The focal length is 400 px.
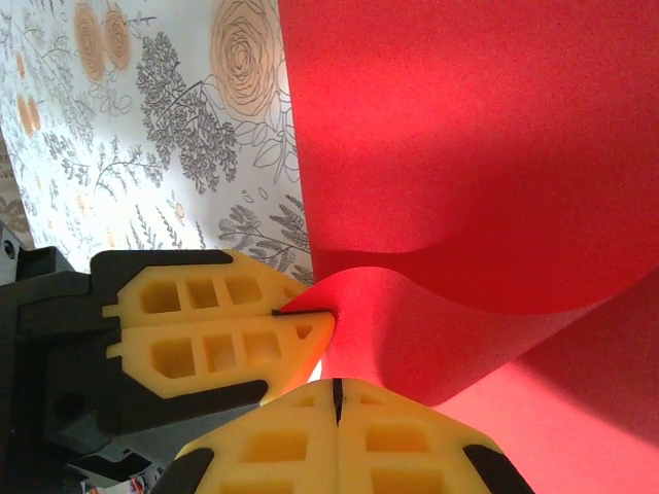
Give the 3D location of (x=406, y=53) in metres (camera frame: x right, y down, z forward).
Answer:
(0.017, -0.045, 0.093)

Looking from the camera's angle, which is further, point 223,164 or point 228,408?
point 223,164

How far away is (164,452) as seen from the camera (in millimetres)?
95

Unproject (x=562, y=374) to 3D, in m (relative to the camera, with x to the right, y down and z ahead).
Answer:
(0.050, 0.028, 0.087)

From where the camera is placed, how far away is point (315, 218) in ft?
0.43

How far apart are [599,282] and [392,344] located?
5.9 centimetres

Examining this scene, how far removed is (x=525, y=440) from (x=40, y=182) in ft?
1.56

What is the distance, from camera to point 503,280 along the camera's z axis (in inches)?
3.61

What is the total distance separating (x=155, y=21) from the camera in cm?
16.7

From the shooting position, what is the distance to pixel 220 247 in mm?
179

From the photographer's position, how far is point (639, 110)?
0.07 meters

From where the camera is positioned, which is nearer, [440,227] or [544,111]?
[544,111]

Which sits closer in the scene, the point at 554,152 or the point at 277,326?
the point at 554,152

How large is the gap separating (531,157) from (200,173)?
137 mm

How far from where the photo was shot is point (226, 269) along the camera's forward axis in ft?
0.41

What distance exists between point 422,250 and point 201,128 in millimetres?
109

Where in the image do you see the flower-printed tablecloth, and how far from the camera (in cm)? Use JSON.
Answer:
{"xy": [134, 124], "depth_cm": 21.0}

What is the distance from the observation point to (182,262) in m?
0.12
